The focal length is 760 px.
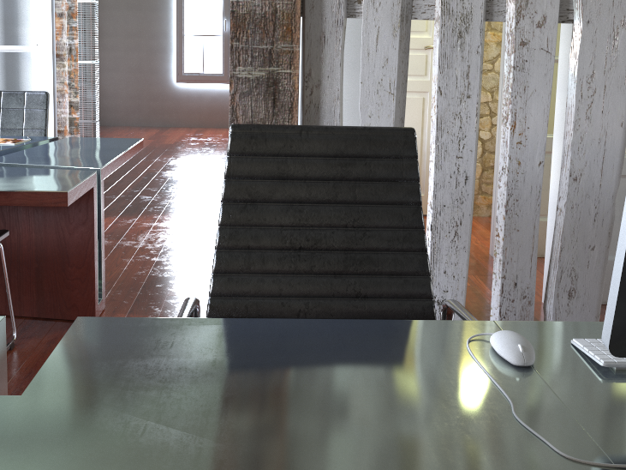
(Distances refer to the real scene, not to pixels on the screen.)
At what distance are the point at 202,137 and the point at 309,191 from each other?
347 inches

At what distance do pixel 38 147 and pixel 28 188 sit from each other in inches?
47.0

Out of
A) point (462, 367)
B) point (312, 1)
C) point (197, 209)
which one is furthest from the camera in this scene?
point (197, 209)

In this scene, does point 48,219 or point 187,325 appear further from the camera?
point 48,219

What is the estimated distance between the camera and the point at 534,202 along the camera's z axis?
2075 millimetres

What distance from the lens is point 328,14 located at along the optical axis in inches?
75.5

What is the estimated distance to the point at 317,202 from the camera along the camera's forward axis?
1.68 m

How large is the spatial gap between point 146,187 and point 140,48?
5448mm

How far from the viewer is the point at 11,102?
4457mm

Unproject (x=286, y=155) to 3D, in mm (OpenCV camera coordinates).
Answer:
(-59, -175, 1665)

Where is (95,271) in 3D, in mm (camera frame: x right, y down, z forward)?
(-939, 156, 3287)

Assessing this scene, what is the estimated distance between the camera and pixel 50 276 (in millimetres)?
3309

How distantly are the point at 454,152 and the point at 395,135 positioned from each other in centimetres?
40

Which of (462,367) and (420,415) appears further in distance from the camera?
(462,367)

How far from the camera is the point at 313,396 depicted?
3.38 ft

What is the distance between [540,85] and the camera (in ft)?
6.56

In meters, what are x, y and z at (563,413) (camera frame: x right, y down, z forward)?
(0.32, 0.23, 1.01)

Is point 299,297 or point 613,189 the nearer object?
point 299,297

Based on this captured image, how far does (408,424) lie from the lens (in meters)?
0.97

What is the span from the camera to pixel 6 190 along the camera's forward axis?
2755 millimetres

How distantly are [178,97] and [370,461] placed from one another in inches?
435

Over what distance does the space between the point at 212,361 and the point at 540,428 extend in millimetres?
460

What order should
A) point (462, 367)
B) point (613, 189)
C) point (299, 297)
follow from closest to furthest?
1. point (462, 367)
2. point (299, 297)
3. point (613, 189)
